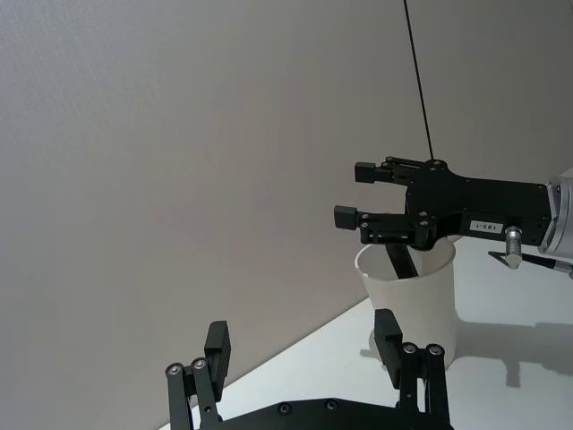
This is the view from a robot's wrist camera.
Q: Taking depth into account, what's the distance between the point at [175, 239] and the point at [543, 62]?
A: 63.2 cm
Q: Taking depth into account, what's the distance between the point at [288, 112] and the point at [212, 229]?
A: 14.9 cm
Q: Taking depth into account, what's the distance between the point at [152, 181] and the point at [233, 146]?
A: 8.6 cm
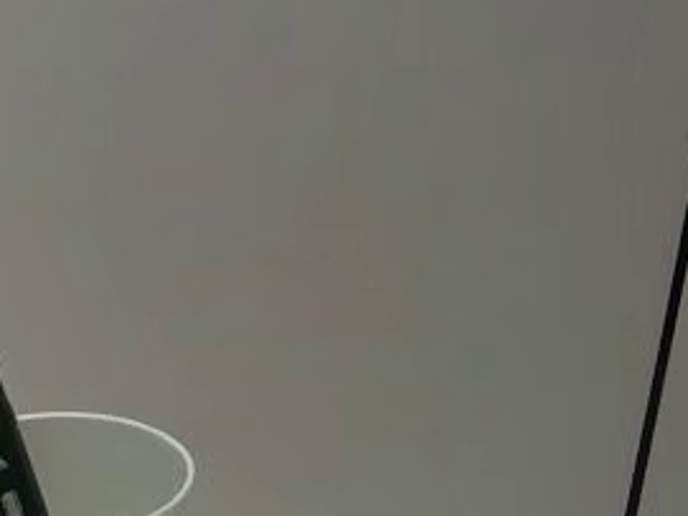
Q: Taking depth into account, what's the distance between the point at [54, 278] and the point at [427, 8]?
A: 18.4 cm
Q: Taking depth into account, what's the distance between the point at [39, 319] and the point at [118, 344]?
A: 3.7 cm
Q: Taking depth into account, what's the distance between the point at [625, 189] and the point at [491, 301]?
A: 6.1 cm
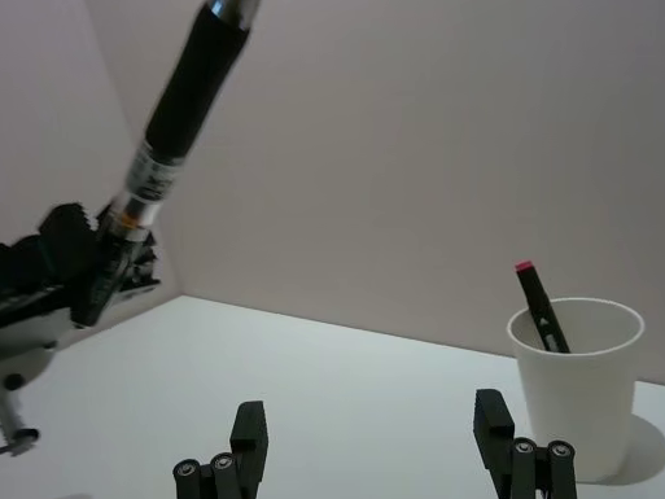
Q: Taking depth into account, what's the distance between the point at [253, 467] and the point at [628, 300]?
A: 39.6 cm
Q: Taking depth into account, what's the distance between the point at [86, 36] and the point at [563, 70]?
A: 69.9 cm
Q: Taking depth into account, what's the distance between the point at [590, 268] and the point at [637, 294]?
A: 4.3 cm
